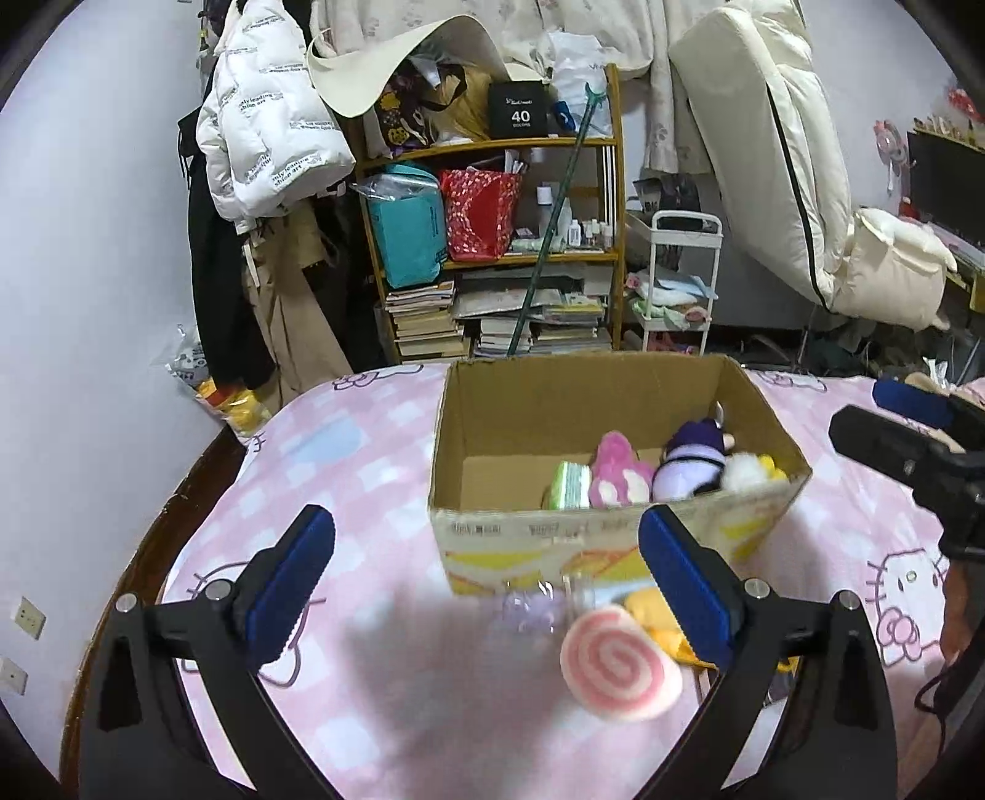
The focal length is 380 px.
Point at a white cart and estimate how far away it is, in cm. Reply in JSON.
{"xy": [678, 277], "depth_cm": 94.6}
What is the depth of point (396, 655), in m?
0.214
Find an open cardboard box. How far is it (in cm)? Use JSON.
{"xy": [554, 542], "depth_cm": 19.7}
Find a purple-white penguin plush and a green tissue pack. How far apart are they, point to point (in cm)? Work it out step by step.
Purple-white penguin plush: at (696, 459), depth ~ 26.4 cm
Green tissue pack: at (570, 487), depth ~ 25.8 cm
Difference across the image ~ 10.7 cm
Depth difference = 26.4 - 25.8 = 0.6 cm
Distance = sqrt(difference across the image**2 + depth difference**2) = sqrt(10.7**2 + 0.6**2) = 10.7 cm
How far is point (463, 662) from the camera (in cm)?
21.1
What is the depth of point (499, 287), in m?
1.070
